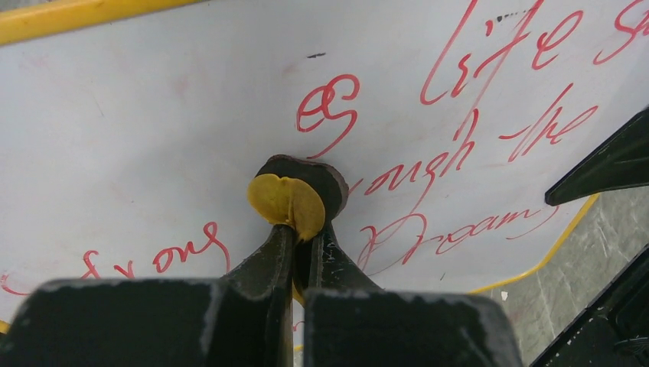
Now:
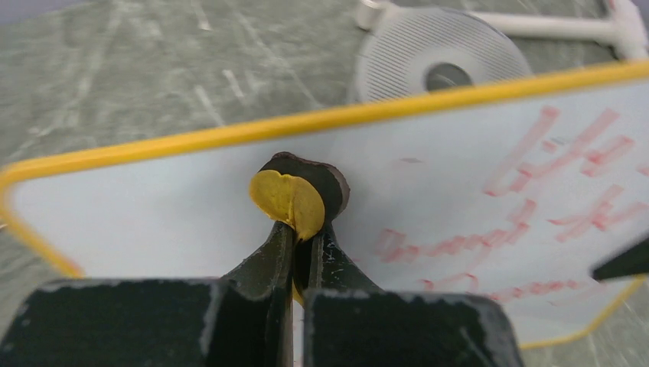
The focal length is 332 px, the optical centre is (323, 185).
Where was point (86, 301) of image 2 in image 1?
on the gripper
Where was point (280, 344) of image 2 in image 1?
on the gripper
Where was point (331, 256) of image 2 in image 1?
on the gripper
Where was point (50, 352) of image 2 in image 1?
on the gripper
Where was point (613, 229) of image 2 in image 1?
[568, 141]
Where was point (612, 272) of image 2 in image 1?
[567, 194]
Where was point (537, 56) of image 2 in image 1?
out of view
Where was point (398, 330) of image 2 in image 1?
on the gripper
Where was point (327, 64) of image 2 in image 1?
out of view
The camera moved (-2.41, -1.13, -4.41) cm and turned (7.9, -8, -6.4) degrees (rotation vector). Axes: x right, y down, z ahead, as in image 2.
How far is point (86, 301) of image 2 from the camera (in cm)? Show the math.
In image 1: it moves with the camera, so can't triangulate
Estimated depth ≈ 3.3 cm
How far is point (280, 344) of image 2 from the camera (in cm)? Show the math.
In image 1: it moves with the camera, so can't triangulate
Estimated depth ≈ 6.3 cm
